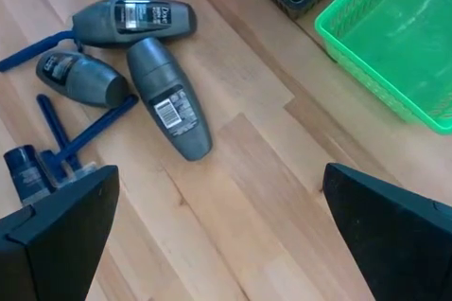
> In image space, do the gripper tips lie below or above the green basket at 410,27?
The gripper tips appear below the green basket at 410,27 in the picture.
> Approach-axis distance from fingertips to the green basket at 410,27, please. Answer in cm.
The green basket at 410,27: 16.9 centimeters.
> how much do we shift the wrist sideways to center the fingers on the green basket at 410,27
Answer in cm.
That's 16.3 centimeters to the right.
